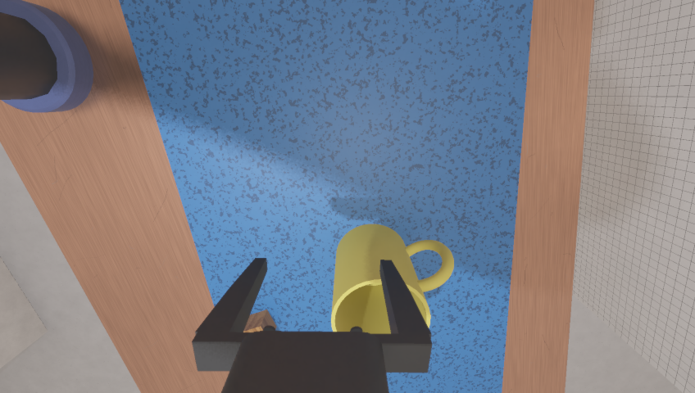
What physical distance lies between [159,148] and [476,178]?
32.0cm

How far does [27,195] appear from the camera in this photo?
3.810 ft

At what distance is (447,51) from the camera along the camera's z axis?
26.3cm

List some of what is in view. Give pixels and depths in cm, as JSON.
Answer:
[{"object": "mug", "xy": [365, 270], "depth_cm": 23.6}]

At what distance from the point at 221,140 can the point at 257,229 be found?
100 mm

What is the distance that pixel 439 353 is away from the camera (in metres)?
0.376

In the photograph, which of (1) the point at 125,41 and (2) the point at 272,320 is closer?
(1) the point at 125,41

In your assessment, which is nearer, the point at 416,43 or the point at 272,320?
the point at 416,43

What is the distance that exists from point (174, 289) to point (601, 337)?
1.824 metres

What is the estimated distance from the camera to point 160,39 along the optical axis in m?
0.261

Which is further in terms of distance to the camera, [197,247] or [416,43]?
[197,247]

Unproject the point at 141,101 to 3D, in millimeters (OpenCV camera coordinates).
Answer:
(-195, -90, 280)

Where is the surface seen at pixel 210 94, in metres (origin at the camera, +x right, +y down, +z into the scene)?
(-0.128, -0.095, 0.275)

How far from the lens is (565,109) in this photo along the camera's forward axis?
0.281m

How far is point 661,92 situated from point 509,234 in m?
0.453

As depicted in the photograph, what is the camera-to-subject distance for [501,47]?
262mm

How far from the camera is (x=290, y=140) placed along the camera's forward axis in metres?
0.289

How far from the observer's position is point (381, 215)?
0.315 meters
